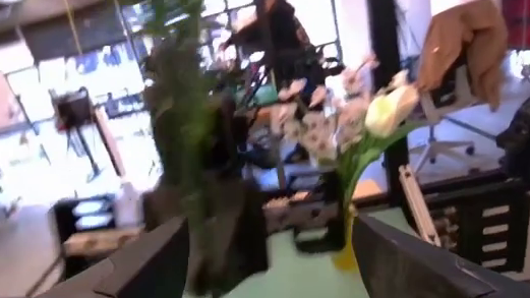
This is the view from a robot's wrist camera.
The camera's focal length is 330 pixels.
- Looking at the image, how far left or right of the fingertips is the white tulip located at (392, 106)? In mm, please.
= 144 right
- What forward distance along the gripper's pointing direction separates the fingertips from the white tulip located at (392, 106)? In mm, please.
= 243
